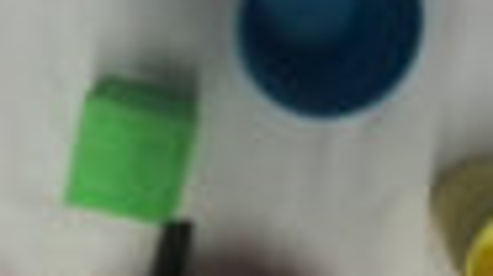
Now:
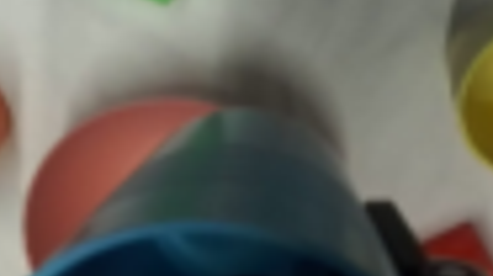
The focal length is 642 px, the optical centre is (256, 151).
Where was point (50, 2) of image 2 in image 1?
[46, 222]
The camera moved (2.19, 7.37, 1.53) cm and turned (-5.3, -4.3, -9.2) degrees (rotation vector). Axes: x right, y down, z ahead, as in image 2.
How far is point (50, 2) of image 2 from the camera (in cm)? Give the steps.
Match in image 1: (46, 222)
Lens distortion: small
Without the rotation = (46, 222) rotated by (5.3, 4.3, 9.2) degrees = (95, 132)
Shift in y = 132 − 2 = 130 px
Pixels from centre = 132 − 151 = -19 px
Depth = (focal length × move down − pixels from centre × move ahead) / shift = (642 × 7.37 − (-19) × 1.53) / 130 = (4731.54 − (-29.07)) / 130 = 4760.61 / 130 = 36.6 cm
